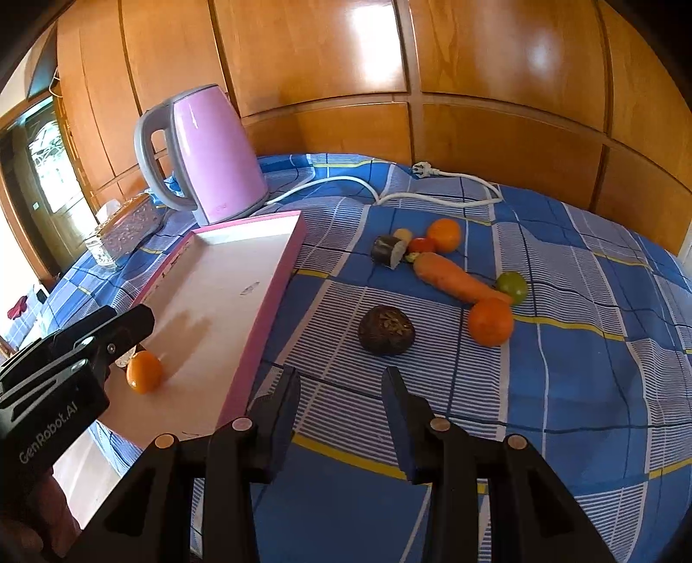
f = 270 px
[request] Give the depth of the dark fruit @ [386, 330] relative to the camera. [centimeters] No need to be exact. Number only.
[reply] 19
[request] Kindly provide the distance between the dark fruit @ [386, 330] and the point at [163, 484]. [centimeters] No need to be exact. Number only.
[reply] 17
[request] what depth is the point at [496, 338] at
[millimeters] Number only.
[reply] 177
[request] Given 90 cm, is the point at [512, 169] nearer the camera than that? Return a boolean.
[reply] true
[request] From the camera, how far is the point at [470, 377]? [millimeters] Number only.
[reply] 176
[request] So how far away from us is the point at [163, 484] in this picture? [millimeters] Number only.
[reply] 46
